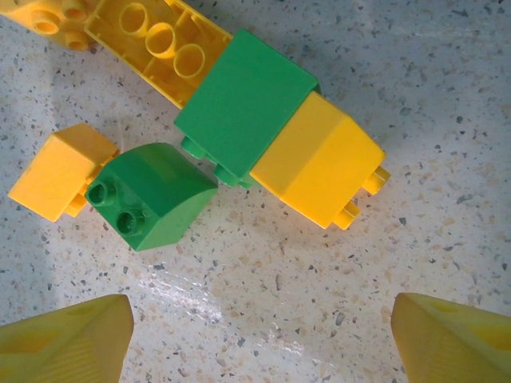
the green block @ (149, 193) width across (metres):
0.040
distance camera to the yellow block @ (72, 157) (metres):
0.116
